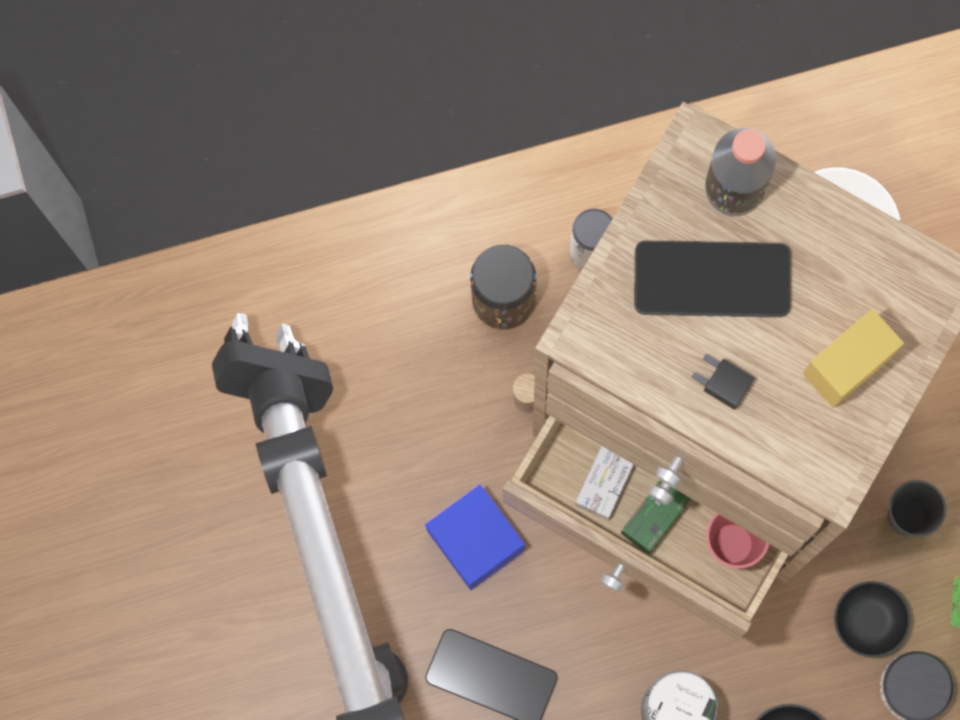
pixel 135,217 further from lens than the jar at 503,286
True or false?

True.

Is the bottle at 740,171 nearer to the camera than the cup at 916,509, or the other way round?

bottle

Given 20 feet, is the bowl at 872,619 nearer the camera than that? True or false?

True.

Length of the straight line joining pixel 251,527 and the bottle at 740,171? Measure in feet. A rough figure will do. Digits only.

3

